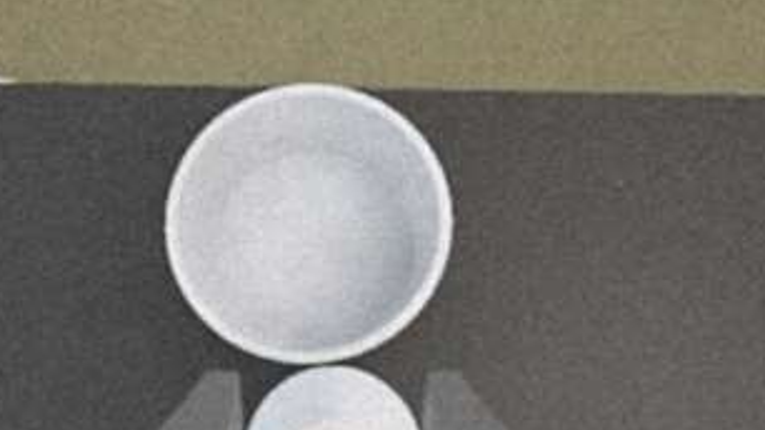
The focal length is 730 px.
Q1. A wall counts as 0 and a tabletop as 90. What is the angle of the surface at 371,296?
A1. 90 degrees.

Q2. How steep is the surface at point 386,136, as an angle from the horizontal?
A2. 85 degrees.

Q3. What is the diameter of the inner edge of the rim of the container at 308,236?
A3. 12.8cm.

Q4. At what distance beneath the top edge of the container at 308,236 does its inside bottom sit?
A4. 7.5cm.

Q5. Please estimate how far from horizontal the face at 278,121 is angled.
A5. 85 degrees.

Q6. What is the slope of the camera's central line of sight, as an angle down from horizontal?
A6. 76 degrees.

